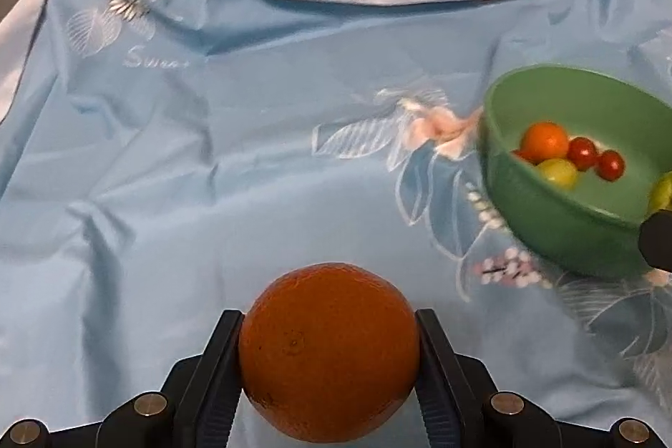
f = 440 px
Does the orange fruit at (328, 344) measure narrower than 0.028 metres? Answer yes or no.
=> no
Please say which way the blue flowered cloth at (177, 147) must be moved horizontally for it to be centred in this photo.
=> right
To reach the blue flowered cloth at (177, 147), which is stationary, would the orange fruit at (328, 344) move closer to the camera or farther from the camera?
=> farther
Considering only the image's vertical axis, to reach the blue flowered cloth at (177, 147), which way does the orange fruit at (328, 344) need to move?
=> up
